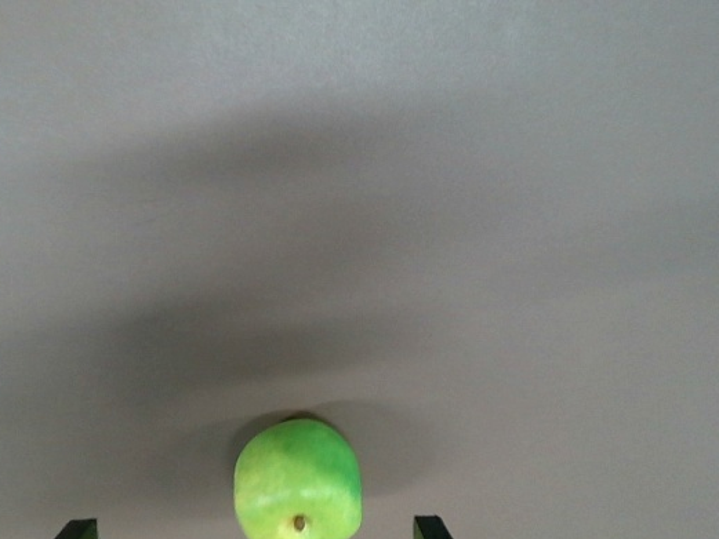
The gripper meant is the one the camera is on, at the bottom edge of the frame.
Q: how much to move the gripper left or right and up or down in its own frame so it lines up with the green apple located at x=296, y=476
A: Right 1.4 cm, then down 3.5 cm.
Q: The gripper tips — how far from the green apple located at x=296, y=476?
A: Approximately 13.5 cm.
